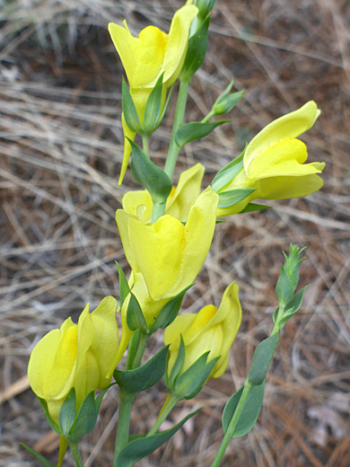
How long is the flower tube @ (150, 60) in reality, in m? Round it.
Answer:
0.04 m
